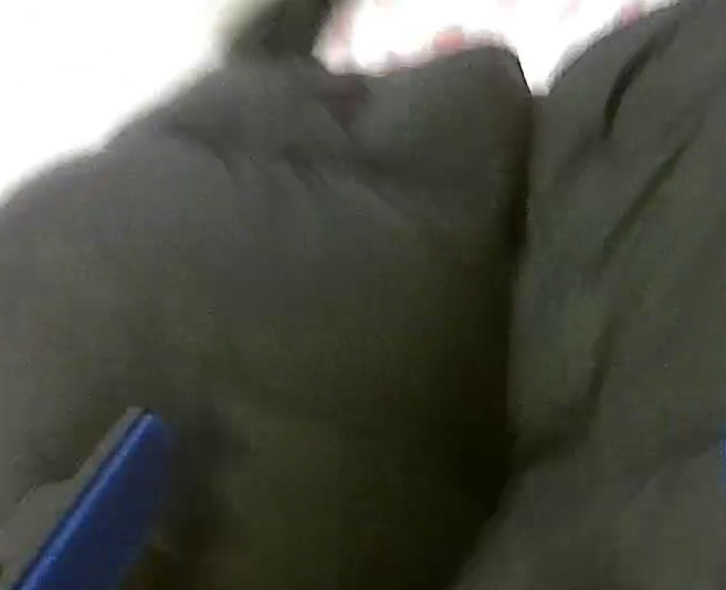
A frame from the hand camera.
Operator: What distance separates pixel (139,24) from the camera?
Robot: About 51.4in.
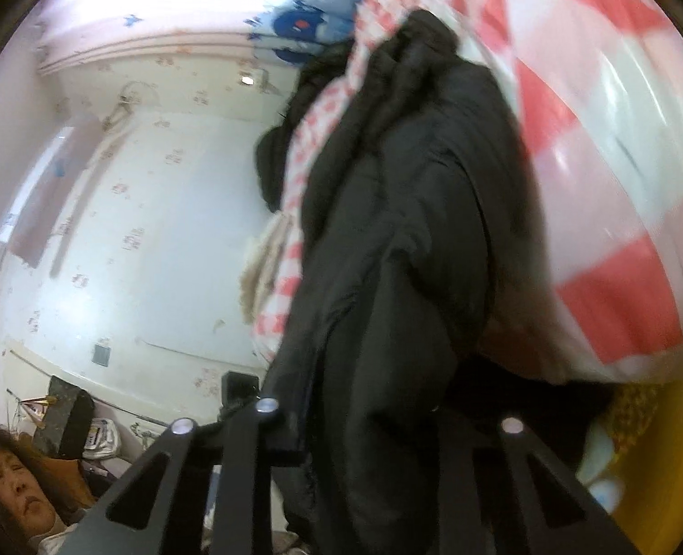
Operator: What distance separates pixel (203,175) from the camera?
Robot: About 49.1in.
